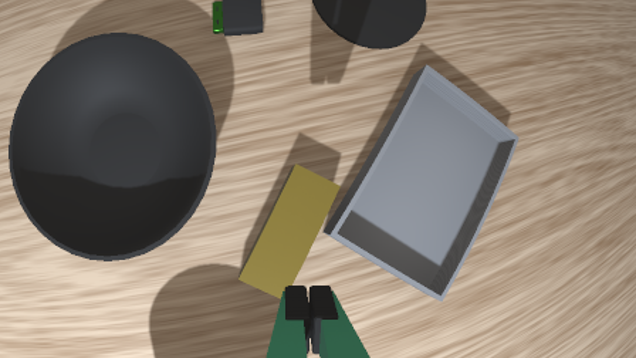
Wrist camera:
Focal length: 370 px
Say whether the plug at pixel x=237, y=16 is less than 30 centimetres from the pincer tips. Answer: yes
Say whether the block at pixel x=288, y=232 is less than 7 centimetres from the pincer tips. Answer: no
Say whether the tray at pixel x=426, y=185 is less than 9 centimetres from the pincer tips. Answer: no
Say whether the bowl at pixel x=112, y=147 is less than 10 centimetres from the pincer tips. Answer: no
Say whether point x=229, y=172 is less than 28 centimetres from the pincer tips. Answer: yes
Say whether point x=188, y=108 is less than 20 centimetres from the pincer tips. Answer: yes
